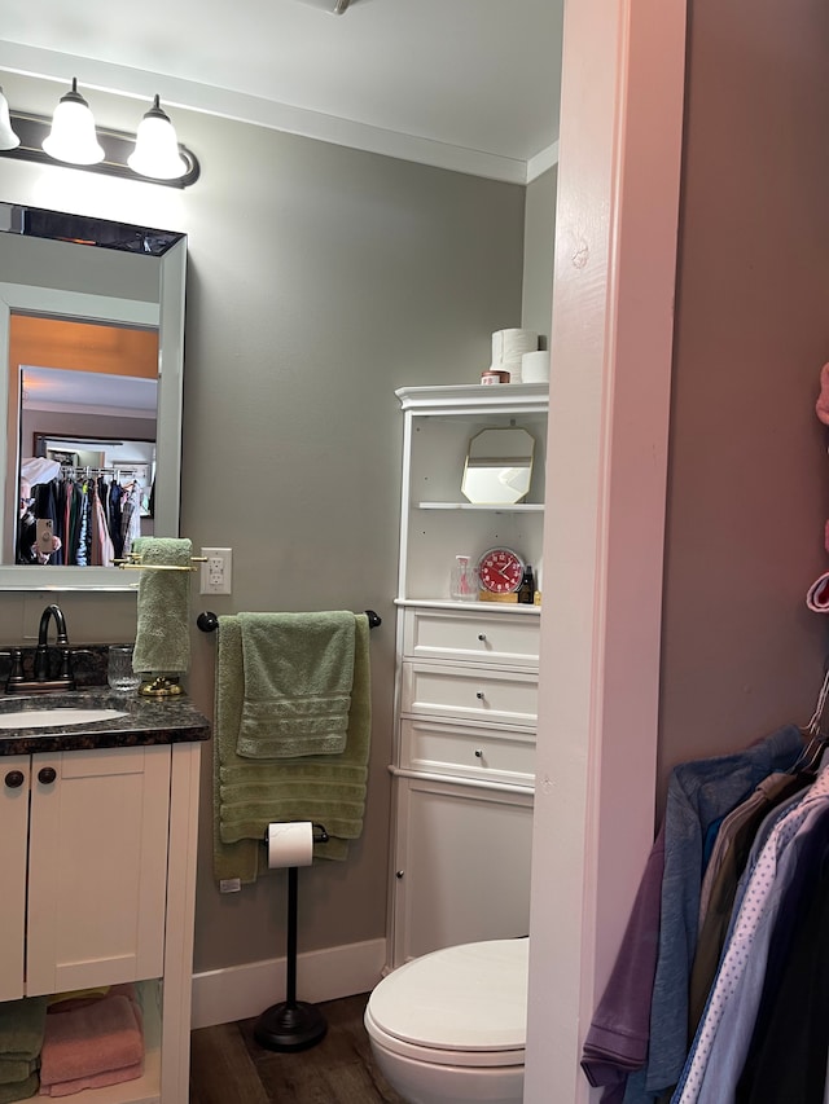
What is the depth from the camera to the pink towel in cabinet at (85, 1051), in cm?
189.8
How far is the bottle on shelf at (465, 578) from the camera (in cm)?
263.3
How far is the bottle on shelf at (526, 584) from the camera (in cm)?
258.0
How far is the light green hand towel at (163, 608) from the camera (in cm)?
216.6
